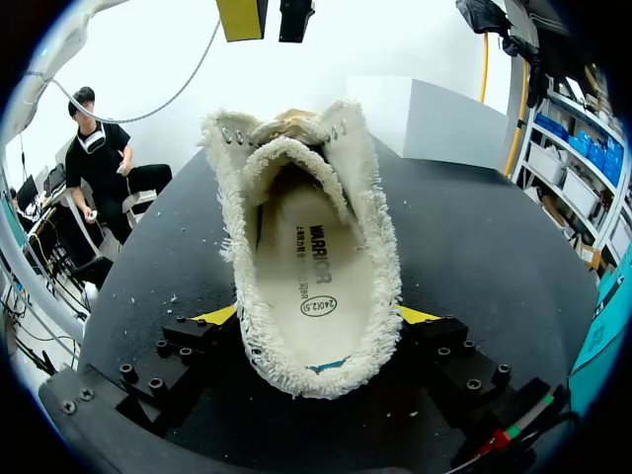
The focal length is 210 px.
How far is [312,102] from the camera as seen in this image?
4.130ft

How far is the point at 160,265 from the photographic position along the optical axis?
14.0cm

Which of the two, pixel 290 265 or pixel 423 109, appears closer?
pixel 290 265

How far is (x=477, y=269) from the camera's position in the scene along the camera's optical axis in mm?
138

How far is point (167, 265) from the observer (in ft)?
0.462

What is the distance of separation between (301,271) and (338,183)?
5.5 cm

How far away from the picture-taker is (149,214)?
19.7 cm

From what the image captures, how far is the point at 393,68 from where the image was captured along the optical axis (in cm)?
107.9

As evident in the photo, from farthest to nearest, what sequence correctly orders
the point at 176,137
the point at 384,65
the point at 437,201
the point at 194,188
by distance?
the point at 176,137
the point at 384,65
the point at 194,188
the point at 437,201

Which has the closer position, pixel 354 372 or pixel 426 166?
pixel 354 372

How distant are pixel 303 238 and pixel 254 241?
30mm

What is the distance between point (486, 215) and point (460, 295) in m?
0.148

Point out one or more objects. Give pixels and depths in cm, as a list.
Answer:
- pale insole (314, 252): 12.0 cm

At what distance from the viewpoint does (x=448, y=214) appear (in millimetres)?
196

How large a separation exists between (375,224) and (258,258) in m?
0.067

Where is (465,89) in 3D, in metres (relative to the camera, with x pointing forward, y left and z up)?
(1.070, -1.220, 1.196)

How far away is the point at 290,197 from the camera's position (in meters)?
0.143

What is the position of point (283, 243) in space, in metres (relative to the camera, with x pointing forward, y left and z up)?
(0.124, 0.020, -0.005)
